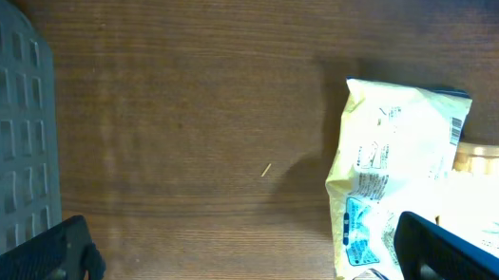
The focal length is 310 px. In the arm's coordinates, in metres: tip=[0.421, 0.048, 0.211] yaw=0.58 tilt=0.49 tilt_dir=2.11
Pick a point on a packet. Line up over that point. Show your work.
Packet: at (401, 120)
Where the gripper would land: (239, 161)
Error right in the picture ≈ 0.153 m
Error up in the picture ≈ 0.044 m
Picture right, in the arm's axes = (cos(yaw), sin(yaw)) = (cos(0.58), sin(0.58)) = (0.836, 0.548)
Picture up, in the arm's axes = (-sin(yaw), cos(yaw)) = (-0.548, 0.836)
Move = error right × picture right + error up × picture up = 0.153 × (0.836, 0.548) + 0.044 × (-0.548, 0.836) = (0.104, 0.121) m
New position = tip + move = (0.421, 0.048) + (0.104, 0.121) = (0.525, 0.169) m
Distance to move = √(0.104² + 0.121²) = 0.160 m
Already lined up (within 0.02 m)? 0.160 ≥ 0.02, so no
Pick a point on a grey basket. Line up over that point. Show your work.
Grey basket: at (0, 196)
Where the gripper would land: (239, 161)
Error right in the picture ≈ -0.169 m
Error up in the picture ≈ -0.017 m
Picture right, in the arm's axes = (cos(yaw), sin(yaw)) = (cos(0.58), sin(0.58)) = (0.836, 0.548)
Picture up, in the arm's axes = (-sin(yaw), cos(yaw)) = (-0.548, 0.836)
Move = error right × picture right + error up × picture up = -0.169 × (0.836, 0.548) + (-0.017) × (-0.548, 0.836) = (-0.132, -0.107) m
New position = tip + move = (0.421, 0.048) + (-0.132, -0.107) = (0.289, -0.059) m
Distance to move = √((-0.132)² + (-0.107)²) = 0.170 m
Already lined up (within 0.02 m)? 0.170 ≥ 0.02, so no
